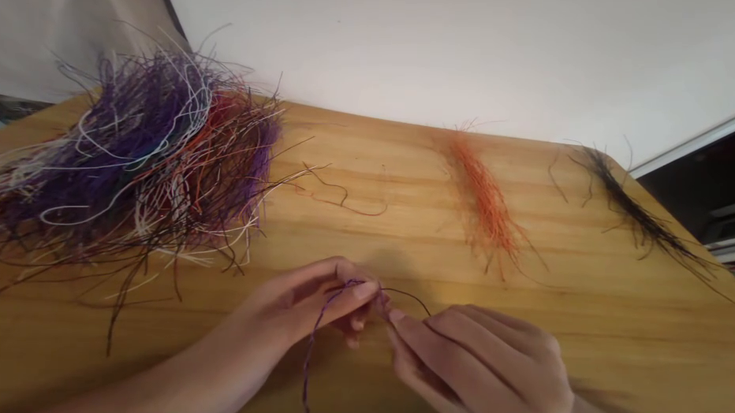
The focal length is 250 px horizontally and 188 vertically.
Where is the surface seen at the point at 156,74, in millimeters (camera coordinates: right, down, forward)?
(-236, -197, 273)

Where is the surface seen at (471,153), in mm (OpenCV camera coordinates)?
(166, -112, 377)

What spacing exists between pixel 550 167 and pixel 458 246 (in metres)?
0.264

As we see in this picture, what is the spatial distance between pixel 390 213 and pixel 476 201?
11.9cm

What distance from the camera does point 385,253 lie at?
248 millimetres

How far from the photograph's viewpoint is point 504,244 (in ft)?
0.888

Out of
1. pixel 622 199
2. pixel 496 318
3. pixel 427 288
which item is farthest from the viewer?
pixel 622 199

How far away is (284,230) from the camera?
0.246 metres

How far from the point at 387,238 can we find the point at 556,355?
0.162 meters

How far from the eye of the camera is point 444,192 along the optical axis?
317 millimetres

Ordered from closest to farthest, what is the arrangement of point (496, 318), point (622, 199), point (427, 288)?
1. point (496, 318)
2. point (427, 288)
3. point (622, 199)

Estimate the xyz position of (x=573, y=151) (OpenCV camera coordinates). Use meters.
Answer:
(0.366, -0.129, 0.412)

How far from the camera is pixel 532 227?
0.976 feet

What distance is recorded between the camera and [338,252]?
241mm

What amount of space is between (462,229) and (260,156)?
0.255 meters

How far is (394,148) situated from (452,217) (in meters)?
0.160

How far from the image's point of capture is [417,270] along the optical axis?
0.789ft

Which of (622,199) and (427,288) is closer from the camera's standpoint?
(427,288)

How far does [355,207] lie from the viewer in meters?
0.278

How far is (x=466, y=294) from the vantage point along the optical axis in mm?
233

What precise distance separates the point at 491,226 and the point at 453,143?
0.655 feet
